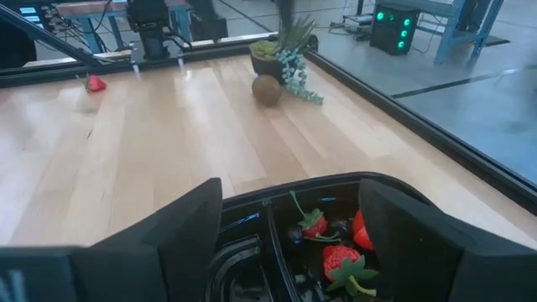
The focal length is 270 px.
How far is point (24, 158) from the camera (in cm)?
38.7
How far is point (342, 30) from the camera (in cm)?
375.2
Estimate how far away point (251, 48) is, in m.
0.553
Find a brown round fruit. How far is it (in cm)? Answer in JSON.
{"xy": [265, 85], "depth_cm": 48.3}
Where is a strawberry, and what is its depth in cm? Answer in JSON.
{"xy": [344, 263], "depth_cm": 21.8}
